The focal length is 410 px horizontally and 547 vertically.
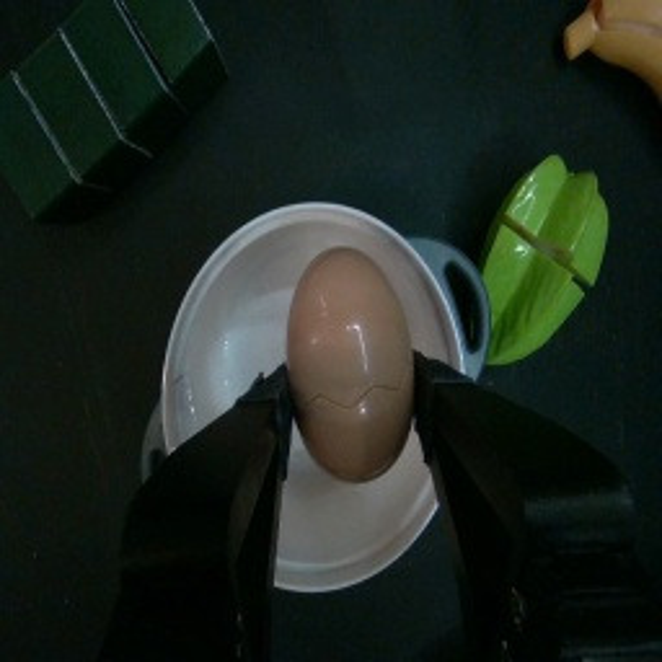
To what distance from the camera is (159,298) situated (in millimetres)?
199

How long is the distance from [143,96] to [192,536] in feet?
0.437

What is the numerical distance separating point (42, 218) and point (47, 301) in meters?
0.049

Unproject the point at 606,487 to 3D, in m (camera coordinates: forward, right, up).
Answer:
(0.072, 0.049, -0.021)

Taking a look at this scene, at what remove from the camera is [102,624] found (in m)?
0.212

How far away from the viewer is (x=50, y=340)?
0.197m

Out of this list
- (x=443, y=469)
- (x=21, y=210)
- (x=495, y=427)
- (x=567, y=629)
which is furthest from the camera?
(x=21, y=210)

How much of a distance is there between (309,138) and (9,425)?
182 millimetres

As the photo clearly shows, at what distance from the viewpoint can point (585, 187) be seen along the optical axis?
17.5 cm

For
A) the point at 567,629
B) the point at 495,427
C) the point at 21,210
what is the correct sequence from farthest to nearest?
the point at 21,210 > the point at 495,427 > the point at 567,629

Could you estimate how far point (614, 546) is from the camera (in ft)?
0.233

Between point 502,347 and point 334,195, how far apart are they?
0.097 meters

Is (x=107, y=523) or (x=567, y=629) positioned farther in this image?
(x=107, y=523)

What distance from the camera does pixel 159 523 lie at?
7.1 cm

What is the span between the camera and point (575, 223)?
6.81 inches

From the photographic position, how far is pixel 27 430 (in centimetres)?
20.0

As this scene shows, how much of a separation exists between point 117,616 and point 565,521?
0.078 m

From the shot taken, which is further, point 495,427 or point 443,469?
point 443,469

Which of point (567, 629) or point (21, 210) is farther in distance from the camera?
point (21, 210)

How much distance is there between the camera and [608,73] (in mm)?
210

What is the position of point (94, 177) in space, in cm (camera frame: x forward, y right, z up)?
(16.1, -9.6, 4.6)

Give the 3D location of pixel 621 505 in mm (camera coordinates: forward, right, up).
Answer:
(71, 51, -24)

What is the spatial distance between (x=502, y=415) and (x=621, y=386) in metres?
0.179
